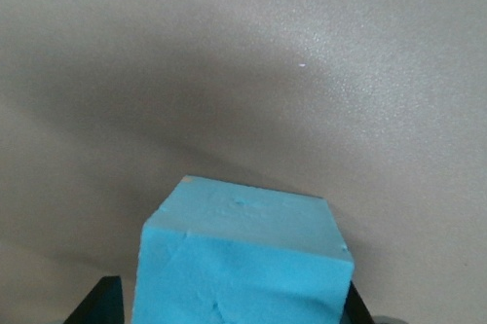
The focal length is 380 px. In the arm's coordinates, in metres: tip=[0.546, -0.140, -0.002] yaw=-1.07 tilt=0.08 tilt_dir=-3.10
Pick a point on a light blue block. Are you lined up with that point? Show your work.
Light blue block: pixel (241, 291)
Spot straight below the gripper: (227, 279)
Gap right in the picture ≈ 0.009 m
Gap up in the picture ≈ 0.029 m (measured in the arm's xy plane; from this camera angle, the point appears below the landing spot)
Picture right, in the arm's axes = (cos(yaw), sin(yaw)) = (cos(-1.07), sin(-1.07)) = (0.480, -0.877)
Picture up, in the arm's axes = (-sin(yaw), cos(yaw)) = (0.877, 0.480)
Move = gap right · picture right + gap up · picture up = 0.009 · (0.480, -0.877) + 0.029 · (0.877, 0.480) = (0.030, 0.006) m
Goal = tip + move = (0.546, -0.140) + (0.030, 0.006) = (0.576, -0.134) m
Length of the move = √(0.030² + 0.006²) = 0.031 m
Lined up (within 0.02 m)? 0.031 ≥ 0.02, so no
